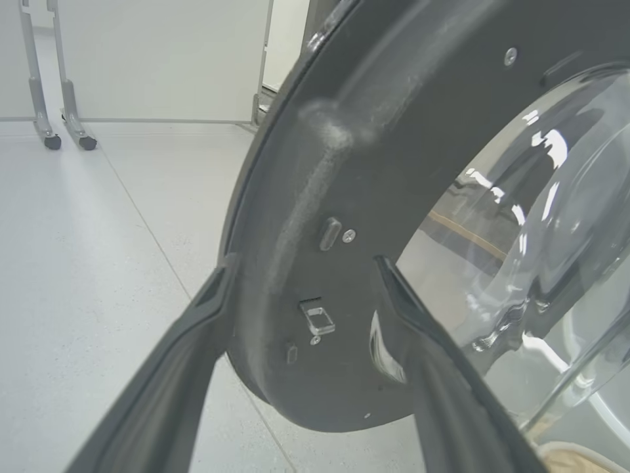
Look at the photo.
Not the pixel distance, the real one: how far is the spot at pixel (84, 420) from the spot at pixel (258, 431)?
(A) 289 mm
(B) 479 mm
A
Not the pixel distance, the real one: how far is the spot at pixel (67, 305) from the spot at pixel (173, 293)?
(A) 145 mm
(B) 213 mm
B
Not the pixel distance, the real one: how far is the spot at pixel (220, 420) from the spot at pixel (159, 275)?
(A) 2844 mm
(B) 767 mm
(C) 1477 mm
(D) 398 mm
D
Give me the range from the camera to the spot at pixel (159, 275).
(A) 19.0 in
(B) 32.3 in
B
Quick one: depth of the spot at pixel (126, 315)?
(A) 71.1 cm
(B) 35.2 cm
A
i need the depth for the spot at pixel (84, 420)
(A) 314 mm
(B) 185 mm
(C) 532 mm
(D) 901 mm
C
